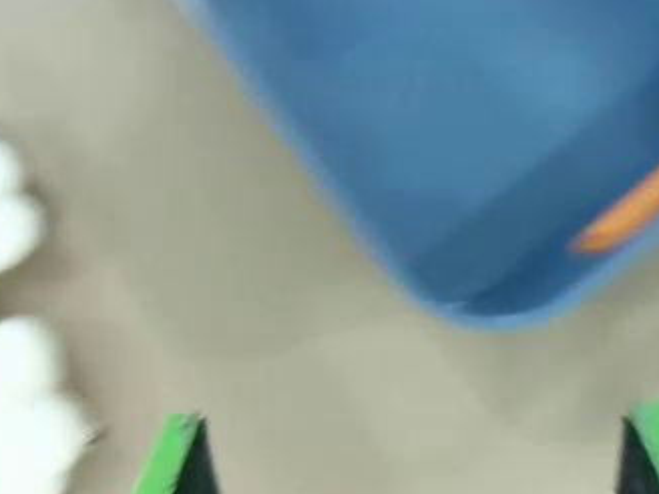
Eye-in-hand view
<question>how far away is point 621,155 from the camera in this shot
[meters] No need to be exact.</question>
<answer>0.30 m</answer>
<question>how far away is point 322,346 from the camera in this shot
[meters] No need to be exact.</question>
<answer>0.30 m</answer>
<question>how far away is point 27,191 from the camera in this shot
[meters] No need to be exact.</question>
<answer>0.31 m</answer>
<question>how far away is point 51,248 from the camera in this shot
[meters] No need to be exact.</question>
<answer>0.31 m</answer>
